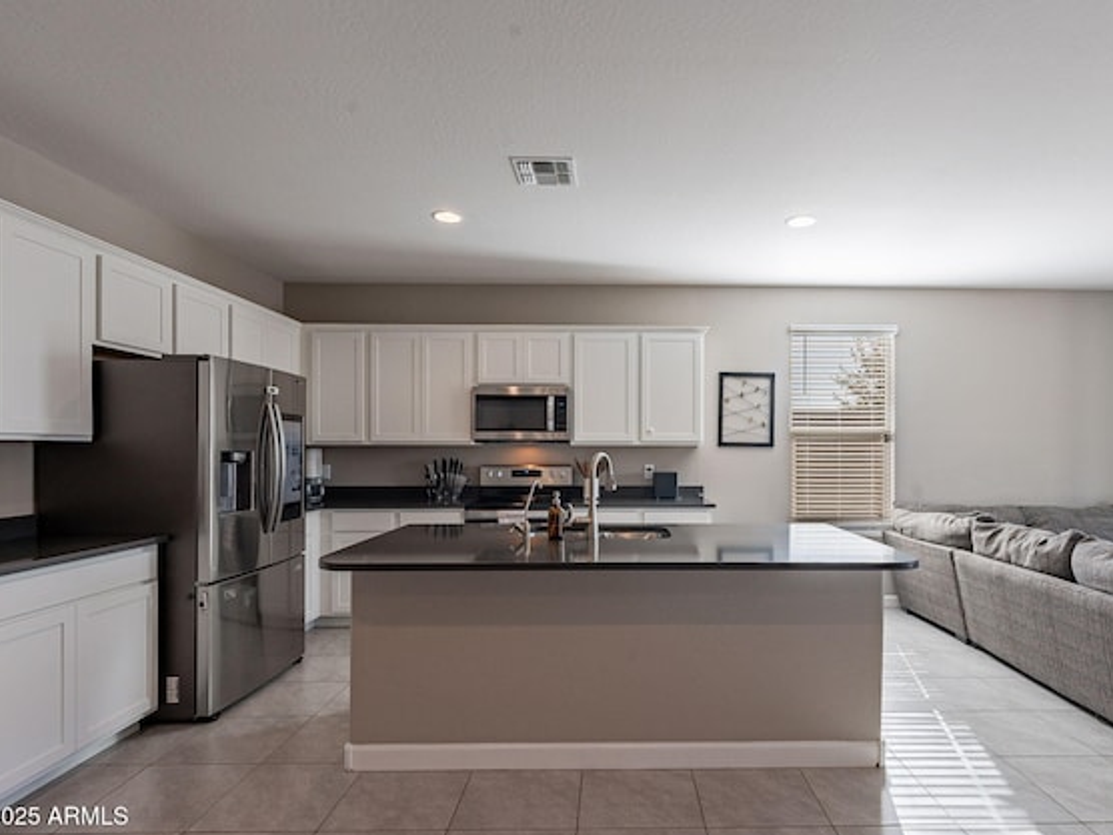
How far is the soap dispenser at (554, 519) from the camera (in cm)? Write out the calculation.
Edges: (556, 490), (555, 541)
True span: about 23.1 cm
Span in the image = sqrt((556 - 555)^2 + (541 - 490)^2) = 51 px
Focal length: about 670 px
Distance = focal length * true span / span in the image = 670 * 23.1 / 51 = 303.5 cm
